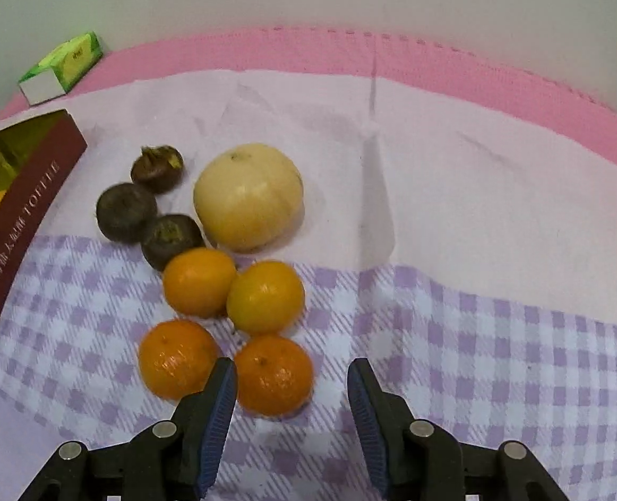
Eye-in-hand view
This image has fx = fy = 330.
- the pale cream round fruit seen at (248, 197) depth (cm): 16.5
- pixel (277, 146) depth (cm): 24.6
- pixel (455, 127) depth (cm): 26.8
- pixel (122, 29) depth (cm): 38.4
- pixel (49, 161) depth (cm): 21.6
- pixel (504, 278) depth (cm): 18.5
